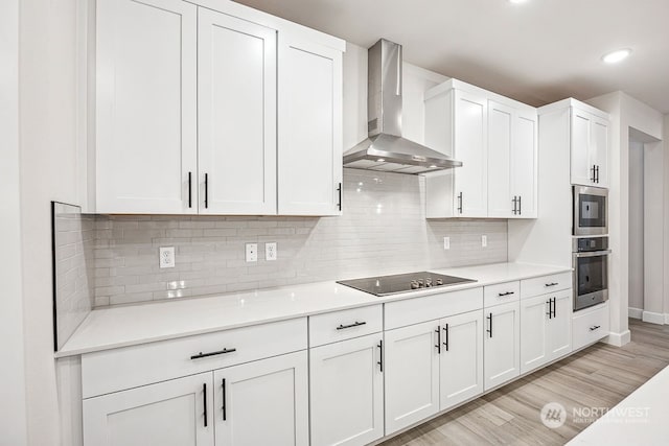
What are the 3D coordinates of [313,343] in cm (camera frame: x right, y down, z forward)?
(-11, 61, 163)

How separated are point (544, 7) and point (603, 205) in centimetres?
233

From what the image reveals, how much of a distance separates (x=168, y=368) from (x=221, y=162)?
0.98m

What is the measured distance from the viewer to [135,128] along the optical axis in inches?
58.5

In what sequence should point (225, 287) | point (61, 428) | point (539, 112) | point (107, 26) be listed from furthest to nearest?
point (539, 112) → point (225, 287) → point (107, 26) → point (61, 428)

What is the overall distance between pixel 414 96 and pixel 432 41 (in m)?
0.47

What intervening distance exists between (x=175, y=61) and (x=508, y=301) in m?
2.73

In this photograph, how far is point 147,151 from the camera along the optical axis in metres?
1.51

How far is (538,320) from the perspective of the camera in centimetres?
277

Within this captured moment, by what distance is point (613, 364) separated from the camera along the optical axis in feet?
10.0

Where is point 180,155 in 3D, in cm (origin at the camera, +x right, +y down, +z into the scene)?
(-76, -33, 158)

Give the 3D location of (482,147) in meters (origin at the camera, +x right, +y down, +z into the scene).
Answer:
(1.32, -0.67, 2.86)

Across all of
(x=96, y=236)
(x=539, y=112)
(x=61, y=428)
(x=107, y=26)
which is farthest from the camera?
(x=539, y=112)

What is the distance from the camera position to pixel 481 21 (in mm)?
2244

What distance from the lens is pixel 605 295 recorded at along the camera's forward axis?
344 centimetres

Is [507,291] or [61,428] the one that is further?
[507,291]

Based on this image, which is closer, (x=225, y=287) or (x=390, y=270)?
(x=225, y=287)

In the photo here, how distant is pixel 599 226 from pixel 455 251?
1.62 m

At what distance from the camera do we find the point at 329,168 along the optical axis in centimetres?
202

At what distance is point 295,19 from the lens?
7.33 feet

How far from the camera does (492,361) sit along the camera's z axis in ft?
7.97

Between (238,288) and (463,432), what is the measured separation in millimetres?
1719

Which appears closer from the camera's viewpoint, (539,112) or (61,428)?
(61,428)
